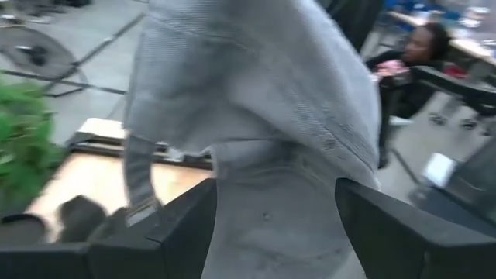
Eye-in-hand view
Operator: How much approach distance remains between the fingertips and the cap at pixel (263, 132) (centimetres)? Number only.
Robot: 2.0
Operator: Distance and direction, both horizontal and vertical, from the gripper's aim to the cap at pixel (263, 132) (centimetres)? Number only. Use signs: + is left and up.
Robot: (0.3, 1.8)
